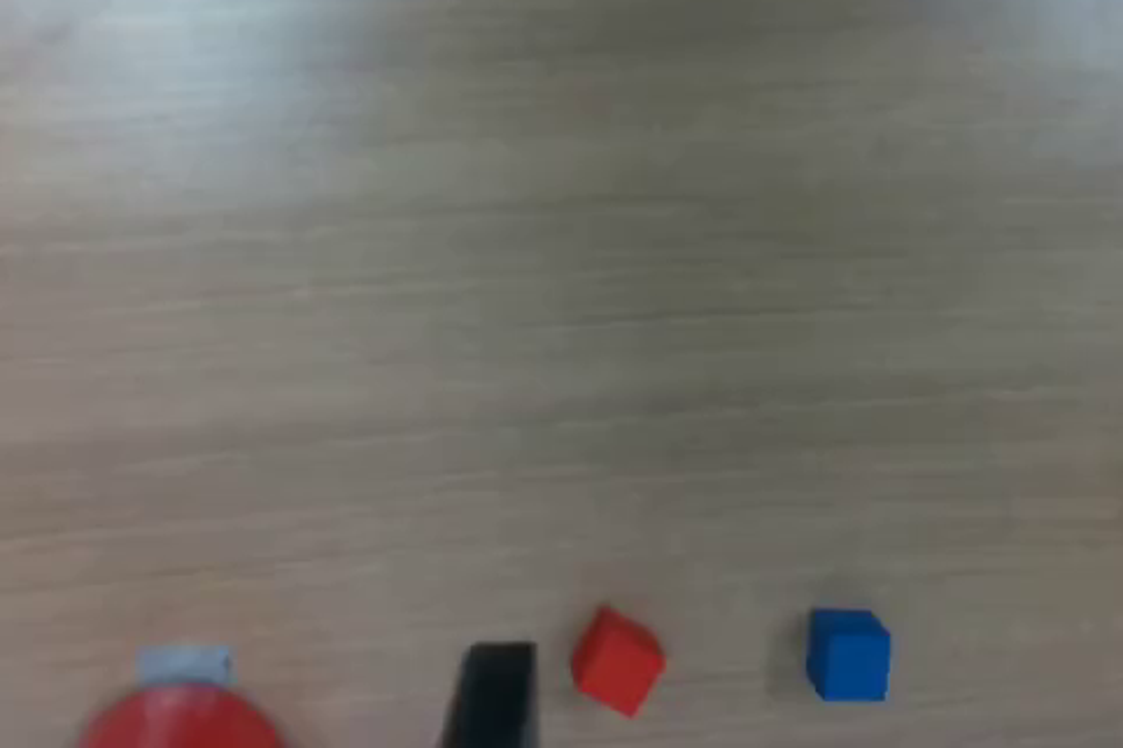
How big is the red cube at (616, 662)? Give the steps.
Real span ≈ 3.1 cm
Edge pixels: (596, 697), (639, 625)
Span in pixels = sqrt((639 - 596)^2 + (697 - 625)^2) = 84 px
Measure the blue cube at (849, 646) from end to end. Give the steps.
Real span ≈ 3.3 cm
Edge pixels: (849, 611), (849, 700)
Span in pixels = 700 - 611 = 89 px
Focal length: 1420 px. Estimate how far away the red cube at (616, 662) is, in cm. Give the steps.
Distance from the camera = focal length * real span / span in pixels = 1420 * 3.1 / 84 = 52.4 cm
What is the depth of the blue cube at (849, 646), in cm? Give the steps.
Distance from the camera = focal length * real span / span in pixels = 1420 * 3.3 / 89 = 52.7 cm
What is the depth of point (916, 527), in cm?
56.8
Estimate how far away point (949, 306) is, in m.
0.56
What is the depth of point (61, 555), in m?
0.52
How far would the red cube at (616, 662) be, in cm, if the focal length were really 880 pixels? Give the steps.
Distance from the camera = focal length * real span / span in pixels = 880 * 3.1 / 84 = 32.5 cm
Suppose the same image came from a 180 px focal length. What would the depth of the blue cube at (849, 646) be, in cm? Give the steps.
Distance from the camera = focal length * real span / span in pixels = 180 * 3.3 / 89 = 6.7 cm
